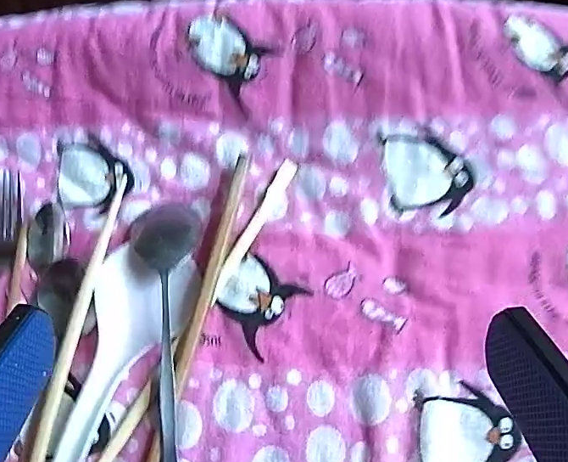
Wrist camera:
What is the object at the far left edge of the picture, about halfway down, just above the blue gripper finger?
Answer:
It is a metal fork, with only part of it in view.
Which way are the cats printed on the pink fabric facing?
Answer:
The animals printed on the fabric are penguins, not cats.
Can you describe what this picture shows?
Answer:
A gripper's two fingers are seen over a pink cloth with penguins and white dots, with spoons, chopsticks and other utensils gathered on the left side.
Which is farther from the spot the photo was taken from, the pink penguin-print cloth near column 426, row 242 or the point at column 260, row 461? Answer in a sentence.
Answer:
It would be the pink penguin-print cloth near column 426, row 242.
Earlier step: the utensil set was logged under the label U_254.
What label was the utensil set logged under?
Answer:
U_254
